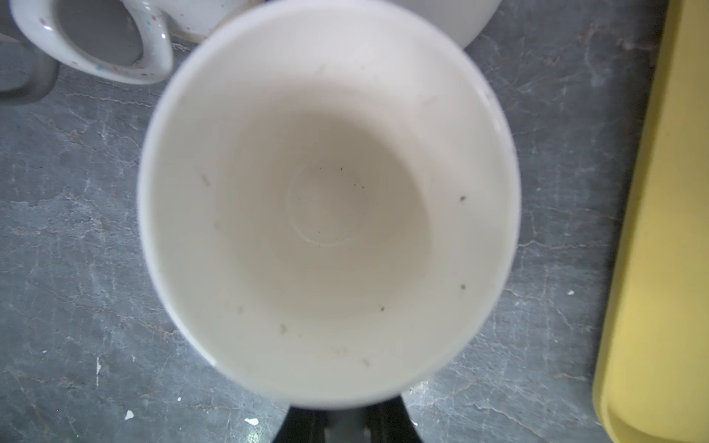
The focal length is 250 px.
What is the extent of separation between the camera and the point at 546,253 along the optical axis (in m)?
0.139

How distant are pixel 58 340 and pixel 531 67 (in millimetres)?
406

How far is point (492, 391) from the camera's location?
0.153m

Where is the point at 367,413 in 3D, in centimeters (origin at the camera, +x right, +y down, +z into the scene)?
(0.5, 4.6, 6.3)

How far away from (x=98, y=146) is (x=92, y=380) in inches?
7.48

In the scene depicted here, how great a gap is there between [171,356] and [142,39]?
0.204m

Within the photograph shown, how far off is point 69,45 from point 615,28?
24.2 cm

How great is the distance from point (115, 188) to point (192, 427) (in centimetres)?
18.9

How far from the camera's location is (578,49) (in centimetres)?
12.8

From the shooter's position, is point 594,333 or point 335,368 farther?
point 594,333

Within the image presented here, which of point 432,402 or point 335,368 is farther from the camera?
point 432,402

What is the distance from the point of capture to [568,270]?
5.44 inches

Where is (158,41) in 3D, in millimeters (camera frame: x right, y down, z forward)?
(-94, -84, 124)

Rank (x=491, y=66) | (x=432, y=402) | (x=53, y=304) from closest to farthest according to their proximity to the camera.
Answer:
1. (x=491, y=66)
2. (x=432, y=402)
3. (x=53, y=304)

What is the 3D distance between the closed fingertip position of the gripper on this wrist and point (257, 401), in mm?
136

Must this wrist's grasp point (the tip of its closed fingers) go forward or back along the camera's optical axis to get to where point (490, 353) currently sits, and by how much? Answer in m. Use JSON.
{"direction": "forward", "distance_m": 0.056}

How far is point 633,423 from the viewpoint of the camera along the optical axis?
0.448 ft

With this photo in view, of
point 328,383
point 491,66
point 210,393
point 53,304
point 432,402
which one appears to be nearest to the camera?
point 328,383

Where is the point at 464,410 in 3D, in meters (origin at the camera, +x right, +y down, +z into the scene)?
(0.075, 0.114, 0.157)

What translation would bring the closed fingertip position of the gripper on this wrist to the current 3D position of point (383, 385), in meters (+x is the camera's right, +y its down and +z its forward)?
(0.009, -0.016, -0.039)

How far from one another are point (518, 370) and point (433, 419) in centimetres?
6.1

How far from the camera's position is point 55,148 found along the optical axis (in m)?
0.199

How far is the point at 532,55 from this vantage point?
0.432 feet

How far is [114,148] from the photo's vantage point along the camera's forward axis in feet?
0.618

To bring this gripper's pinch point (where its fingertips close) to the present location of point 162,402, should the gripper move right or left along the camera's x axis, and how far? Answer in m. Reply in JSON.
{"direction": "left", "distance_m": 0.150}

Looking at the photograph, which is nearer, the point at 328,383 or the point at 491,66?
the point at 328,383

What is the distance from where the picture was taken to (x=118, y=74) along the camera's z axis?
0.362ft
